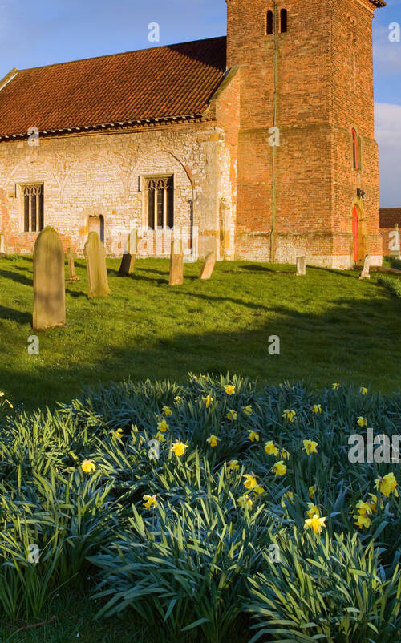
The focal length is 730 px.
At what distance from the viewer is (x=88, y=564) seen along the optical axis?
393 cm

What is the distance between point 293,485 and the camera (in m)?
4.52

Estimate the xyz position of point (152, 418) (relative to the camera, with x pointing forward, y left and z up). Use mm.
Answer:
(5741, 375, -756)

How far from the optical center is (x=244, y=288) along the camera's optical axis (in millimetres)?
18368

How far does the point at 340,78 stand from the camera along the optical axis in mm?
26276

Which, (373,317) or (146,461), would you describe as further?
(373,317)

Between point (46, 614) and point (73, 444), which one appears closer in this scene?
point (46, 614)

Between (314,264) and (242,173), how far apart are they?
432 centimetres

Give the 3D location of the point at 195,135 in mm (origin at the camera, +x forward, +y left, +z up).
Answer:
(25574, 182, 6569)

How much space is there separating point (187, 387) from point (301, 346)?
5.42 meters

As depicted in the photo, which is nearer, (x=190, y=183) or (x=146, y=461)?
(x=146, y=461)

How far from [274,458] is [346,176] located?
76.3 feet

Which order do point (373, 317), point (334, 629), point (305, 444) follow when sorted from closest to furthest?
point (334, 629)
point (305, 444)
point (373, 317)

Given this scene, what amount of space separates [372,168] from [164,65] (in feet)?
30.4

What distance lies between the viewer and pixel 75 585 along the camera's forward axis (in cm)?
383

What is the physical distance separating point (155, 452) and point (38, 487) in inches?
32.2

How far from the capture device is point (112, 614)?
11.5 ft

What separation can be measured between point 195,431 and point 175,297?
419 inches

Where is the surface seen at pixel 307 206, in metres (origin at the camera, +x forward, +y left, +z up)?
(25.87, -3.76, 4.07)

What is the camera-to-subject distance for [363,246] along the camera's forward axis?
2818 cm

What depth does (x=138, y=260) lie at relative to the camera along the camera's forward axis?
24975 mm

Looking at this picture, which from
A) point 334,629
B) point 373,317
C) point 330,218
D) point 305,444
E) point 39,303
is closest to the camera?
point 334,629

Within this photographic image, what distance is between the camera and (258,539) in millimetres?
3705
